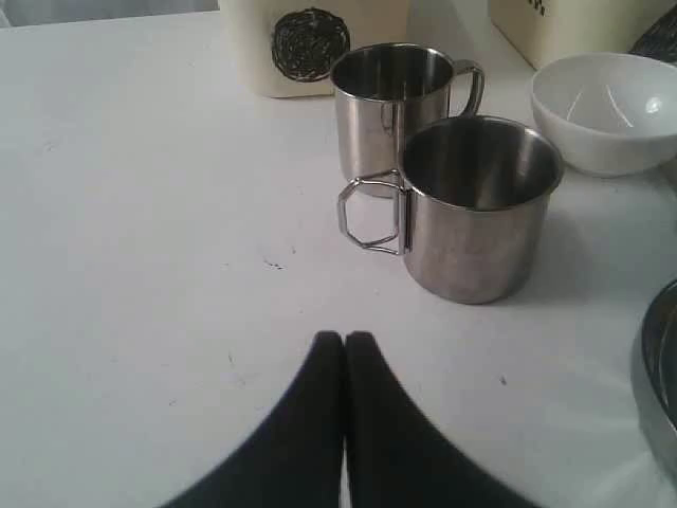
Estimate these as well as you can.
**Question:** Which is farther away in this picture, the spot at pixel column 346, row 435 or the spot at pixel column 562, row 237? Reply in plain English.
**Answer:** Between the spot at pixel column 562, row 237 and the spot at pixel column 346, row 435, the one that lies farther from the camera is the spot at pixel column 562, row 237.

**Question:** Need the camera-distance difference: the spot at pixel column 526, row 46 minus the spot at pixel column 514, row 316. Reply in plain English.
**Answer:** Behind the spot at pixel column 514, row 316, at a greater camera distance, sits the spot at pixel column 526, row 46, by 20.0 centimetres.

**Question:** Assess if the spot at pixel column 242, row 273 is at a larger distance from the camera than the spot at pixel column 400, row 345.
**Answer:** Yes

